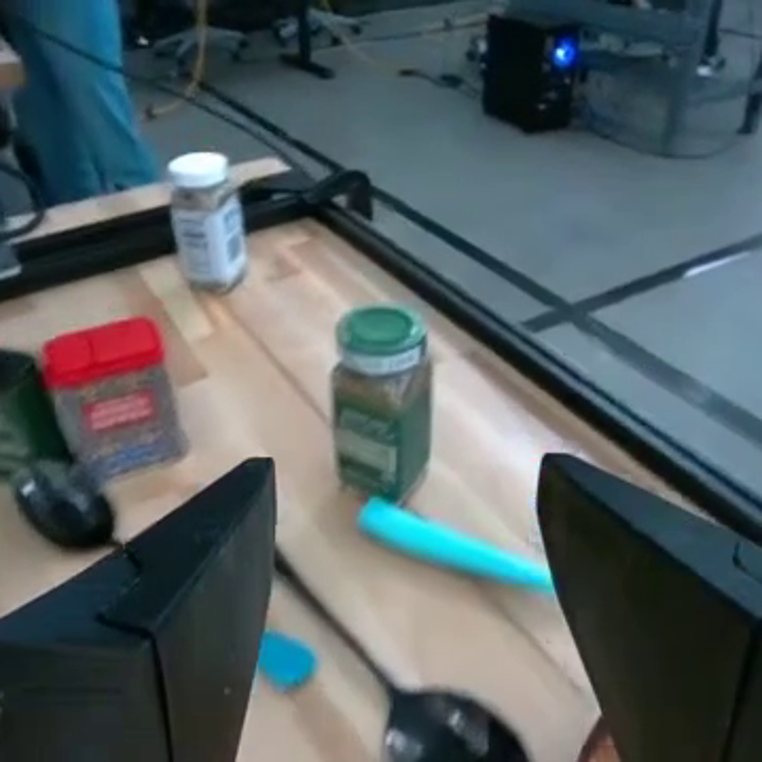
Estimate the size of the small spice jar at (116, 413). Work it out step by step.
Real size ≈ 8.7 cm
Opposite edges: (95, 328), (130, 470)
Apparent size = √((130 − 95)² + (470 − 328)²) = 146 px
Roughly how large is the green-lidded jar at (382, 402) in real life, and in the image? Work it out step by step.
Real size ≈ 10.5 cm
Opposite edges: (382, 305), (382, 496)
Apparent size = 496 − 305 = 191 px
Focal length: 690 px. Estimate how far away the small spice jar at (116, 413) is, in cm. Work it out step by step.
Distance = focal length × real size / apparent size = 690 × 8.7 / 146 = 41.1 cm
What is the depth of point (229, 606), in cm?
8.1
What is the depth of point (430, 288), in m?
0.556
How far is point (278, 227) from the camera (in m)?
0.691
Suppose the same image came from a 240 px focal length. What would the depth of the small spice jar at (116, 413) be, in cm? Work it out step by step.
Distance = focal length × real size / apparent size = 240 × 8.7 / 146 = 14.3 cm
